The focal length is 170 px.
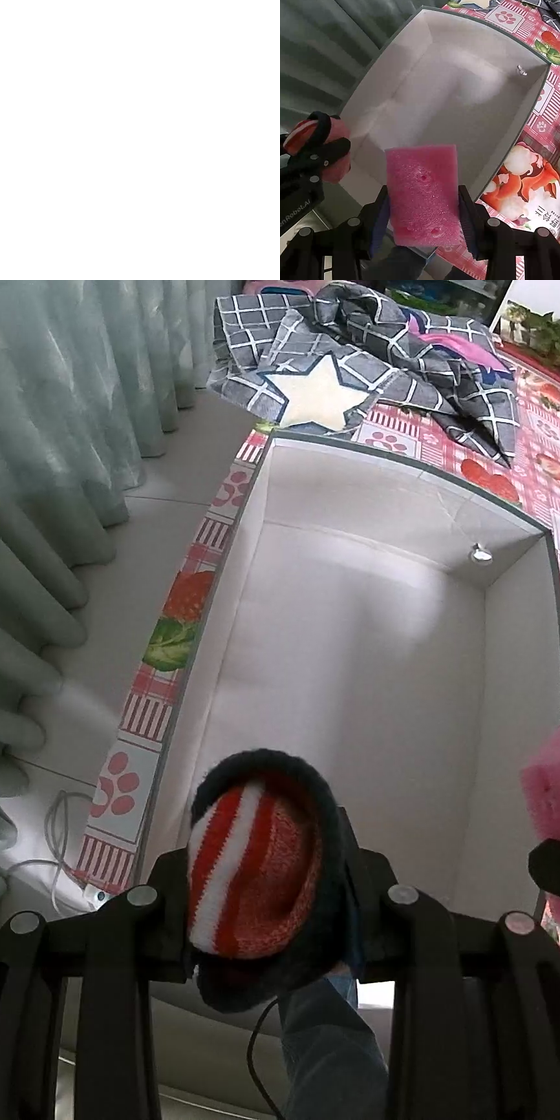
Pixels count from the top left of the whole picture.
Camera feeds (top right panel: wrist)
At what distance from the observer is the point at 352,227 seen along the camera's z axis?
0.228 feet

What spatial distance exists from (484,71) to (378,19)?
0.64m

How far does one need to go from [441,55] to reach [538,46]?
0.673 feet

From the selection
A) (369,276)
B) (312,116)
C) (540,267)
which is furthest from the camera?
(369,276)

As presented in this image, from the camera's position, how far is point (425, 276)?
2.150ft

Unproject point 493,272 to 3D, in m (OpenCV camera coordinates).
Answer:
(0.026, 0.047, 0.043)

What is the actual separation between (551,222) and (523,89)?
8.46 inches

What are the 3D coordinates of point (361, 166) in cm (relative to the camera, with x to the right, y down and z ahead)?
(-10.8, 4.9, 30.1)

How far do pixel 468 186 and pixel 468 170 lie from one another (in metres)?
0.02

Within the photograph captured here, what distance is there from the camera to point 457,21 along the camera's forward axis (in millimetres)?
204

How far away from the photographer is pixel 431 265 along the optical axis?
673 millimetres

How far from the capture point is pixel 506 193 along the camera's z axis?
0.595 ft

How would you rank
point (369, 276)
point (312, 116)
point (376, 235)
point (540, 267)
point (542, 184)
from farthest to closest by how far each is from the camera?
1. point (369, 276)
2. point (542, 184)
3. point (312, 116)
4. point (376, 235)
5. point (540, 267)

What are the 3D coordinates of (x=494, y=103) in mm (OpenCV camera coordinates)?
(121, -60, 257)

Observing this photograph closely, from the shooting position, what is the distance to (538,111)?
23.9cm

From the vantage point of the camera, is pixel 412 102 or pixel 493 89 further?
pixel 412 102

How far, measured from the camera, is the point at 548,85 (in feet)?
0.77

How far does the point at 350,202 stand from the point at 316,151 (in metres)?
0.75

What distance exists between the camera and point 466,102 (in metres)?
0.27

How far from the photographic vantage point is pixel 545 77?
154mm

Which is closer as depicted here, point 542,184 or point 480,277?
point 542,184
